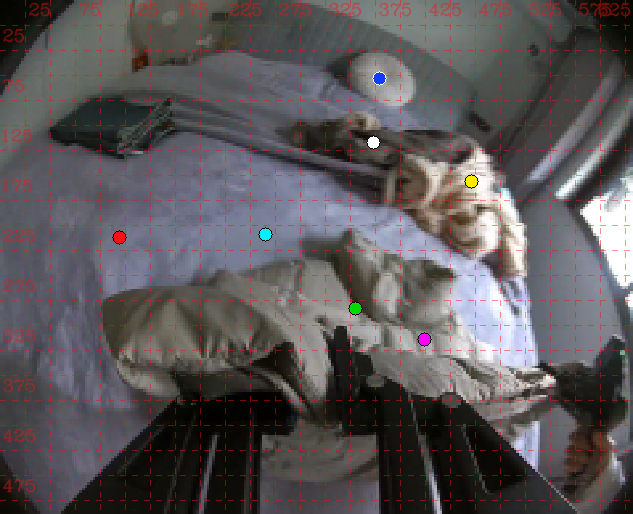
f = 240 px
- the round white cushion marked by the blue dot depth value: 38.8 inches.
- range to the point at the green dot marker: 14.2 inches.
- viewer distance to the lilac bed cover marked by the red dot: 11.4 inches.
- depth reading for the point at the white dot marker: 20.2 inches.
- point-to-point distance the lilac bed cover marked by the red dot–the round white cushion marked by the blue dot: 53.1 inches.
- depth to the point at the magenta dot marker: 13.6 inches.
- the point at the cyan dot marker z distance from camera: 16.2 inches.
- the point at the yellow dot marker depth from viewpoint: 21.4 inches.
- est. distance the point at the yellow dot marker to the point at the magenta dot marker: 18.7 inches.
